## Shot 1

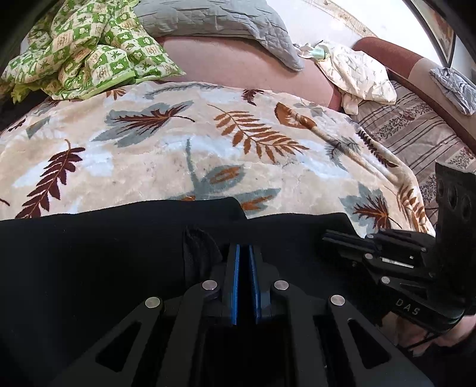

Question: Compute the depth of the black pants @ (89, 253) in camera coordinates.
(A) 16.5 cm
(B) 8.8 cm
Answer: (B)

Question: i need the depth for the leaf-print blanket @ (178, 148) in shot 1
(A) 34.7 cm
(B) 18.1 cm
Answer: (B)

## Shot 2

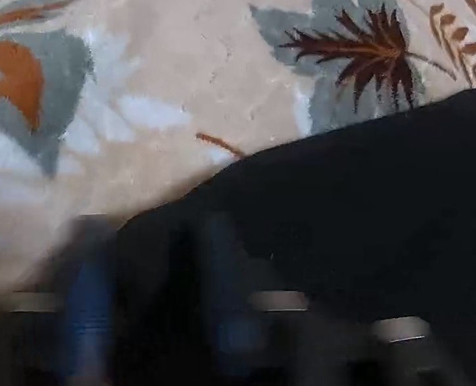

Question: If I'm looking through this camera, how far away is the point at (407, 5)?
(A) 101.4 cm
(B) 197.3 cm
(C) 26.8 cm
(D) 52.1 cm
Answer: (C)

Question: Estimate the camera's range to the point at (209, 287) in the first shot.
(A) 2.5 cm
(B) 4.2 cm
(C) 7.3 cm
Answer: (C)

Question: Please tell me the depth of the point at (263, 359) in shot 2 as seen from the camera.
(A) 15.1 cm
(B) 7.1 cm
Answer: (B)

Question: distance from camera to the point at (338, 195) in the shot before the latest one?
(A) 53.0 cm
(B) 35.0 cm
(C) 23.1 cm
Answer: (C)

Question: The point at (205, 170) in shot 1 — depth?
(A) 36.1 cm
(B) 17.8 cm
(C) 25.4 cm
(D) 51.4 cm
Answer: (B)

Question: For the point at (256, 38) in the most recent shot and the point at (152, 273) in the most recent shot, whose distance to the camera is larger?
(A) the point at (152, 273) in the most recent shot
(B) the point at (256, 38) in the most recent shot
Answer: (B)

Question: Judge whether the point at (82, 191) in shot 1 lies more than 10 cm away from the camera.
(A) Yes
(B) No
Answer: (A)

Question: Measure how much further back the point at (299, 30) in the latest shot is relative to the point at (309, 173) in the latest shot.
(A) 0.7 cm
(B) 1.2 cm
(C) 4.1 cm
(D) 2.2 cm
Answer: (C)

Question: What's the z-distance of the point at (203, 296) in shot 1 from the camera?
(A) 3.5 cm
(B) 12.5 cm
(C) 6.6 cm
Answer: (C)

